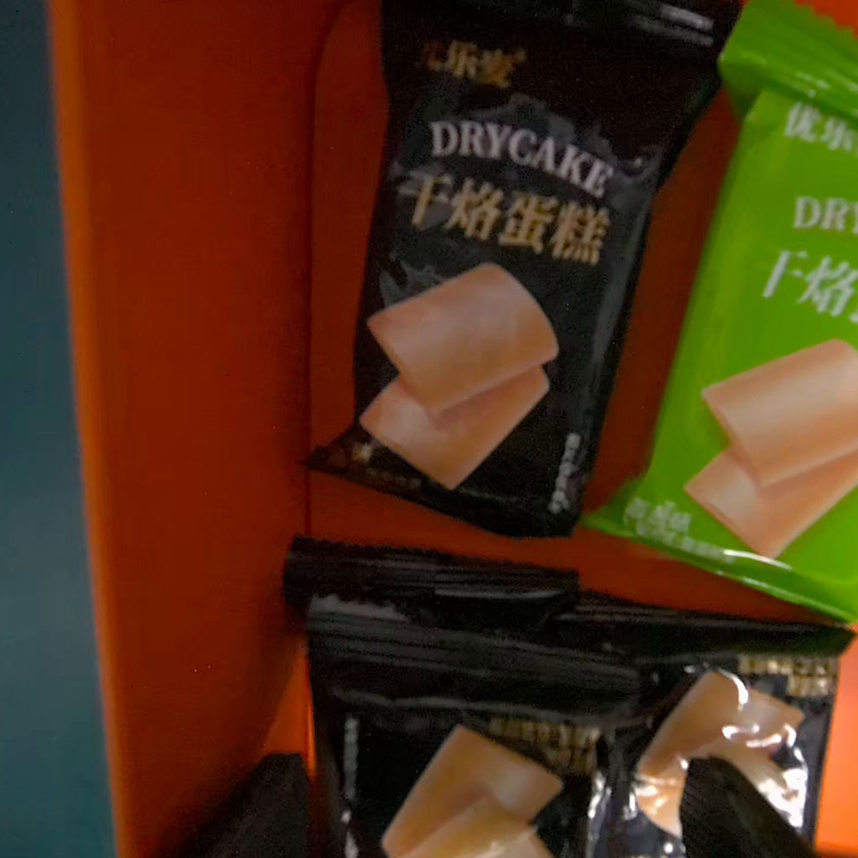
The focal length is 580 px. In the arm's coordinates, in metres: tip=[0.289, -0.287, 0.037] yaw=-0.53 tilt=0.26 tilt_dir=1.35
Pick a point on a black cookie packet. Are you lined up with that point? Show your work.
Black cookie packet: pixel (462, 726)
Going straight down, the gripper lands at: (498, 795)
Offset right in the image ~ -0.006 m
Offset up in the image ~ 0.009 m
Image right, in the arm's axes = (cos(yaw), sin(yaw)) = (cos(-0.53), sin(-0.53)) = (0.863, -0.506)
Image up, in the arm's axes = (-sin(yaw), cos(yaw)) = (0.506, 0.863)
Move = offset right * image right + offset up * image up = -0.006 * (0.863, -0.506) + 0.009 * (0.506, 0.863) = (-0.001, 0.011) m
New position = tip + move = (0.289, -0.287) + (-0.001, 0.011) = (0.288, -0.276) m
Distance to move = sqrt((-0.001)**2 + 0.011**2) = 0.011 m
Lined up (within 0.02 m)? 0.011 < 0.02, so yes
